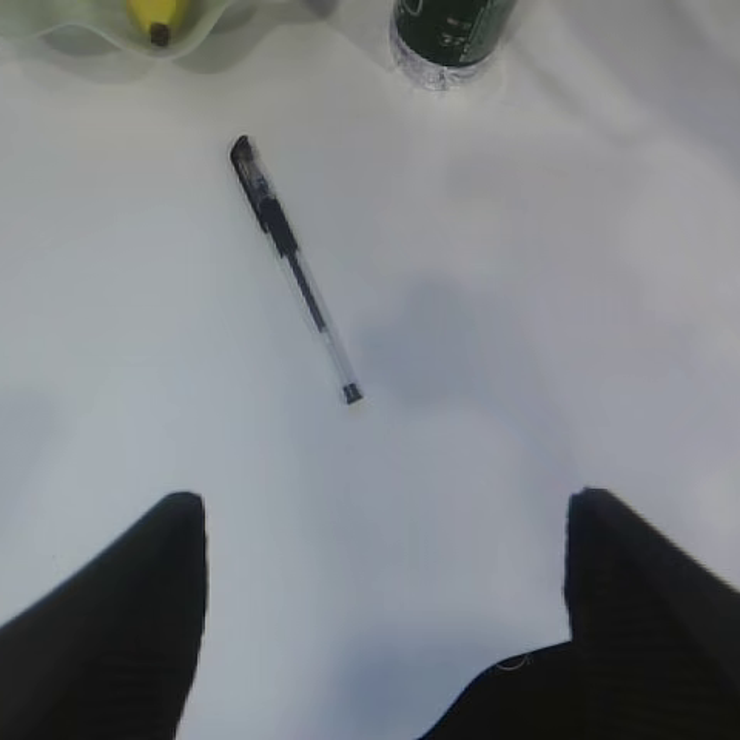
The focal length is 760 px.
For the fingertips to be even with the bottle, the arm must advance 31.0 cm.
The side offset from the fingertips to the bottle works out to 3.0 cm to the right.
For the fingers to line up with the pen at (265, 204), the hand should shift 6.0 cm to the left.
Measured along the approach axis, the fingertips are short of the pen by 28.7 cm.
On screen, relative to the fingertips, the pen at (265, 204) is higher.
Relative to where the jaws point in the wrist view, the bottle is 7.9 cm up.
